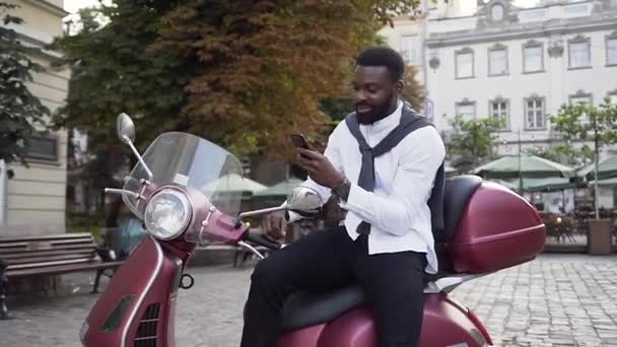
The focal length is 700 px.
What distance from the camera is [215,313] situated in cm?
741

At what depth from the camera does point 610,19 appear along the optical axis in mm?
45906

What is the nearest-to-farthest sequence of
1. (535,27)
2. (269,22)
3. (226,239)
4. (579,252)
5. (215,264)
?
(226,239), (269,22), (215,264), (579,252), (535,27)

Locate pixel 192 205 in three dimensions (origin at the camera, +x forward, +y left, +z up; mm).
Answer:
(2512, 415, -114)

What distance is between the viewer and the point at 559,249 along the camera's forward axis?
17141mm

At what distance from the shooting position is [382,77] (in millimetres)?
2617

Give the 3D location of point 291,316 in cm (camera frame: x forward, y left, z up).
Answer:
(266, 6, -54)

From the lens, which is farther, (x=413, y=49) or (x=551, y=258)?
(x=413, y=49)

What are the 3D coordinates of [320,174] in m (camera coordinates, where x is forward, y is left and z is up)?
(2.41, -0.04, 0.00)

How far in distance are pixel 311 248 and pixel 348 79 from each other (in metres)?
10.1

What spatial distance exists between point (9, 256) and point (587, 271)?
911 centimetres

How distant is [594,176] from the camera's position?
17.5 metres

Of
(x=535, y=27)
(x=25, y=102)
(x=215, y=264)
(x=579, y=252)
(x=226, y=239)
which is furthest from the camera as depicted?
(x=535, y=27)

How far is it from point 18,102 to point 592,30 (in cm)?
4519

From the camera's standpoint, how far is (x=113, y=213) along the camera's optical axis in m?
16.5

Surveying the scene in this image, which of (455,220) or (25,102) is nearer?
(455,220)

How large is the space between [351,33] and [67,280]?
6.27m

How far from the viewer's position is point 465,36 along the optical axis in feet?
162

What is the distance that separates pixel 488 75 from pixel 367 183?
48730mm

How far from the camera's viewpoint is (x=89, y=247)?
9484mm

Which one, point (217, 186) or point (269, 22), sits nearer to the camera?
point (217, 186)

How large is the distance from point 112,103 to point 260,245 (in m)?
9.06

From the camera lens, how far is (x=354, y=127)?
279 centimetres
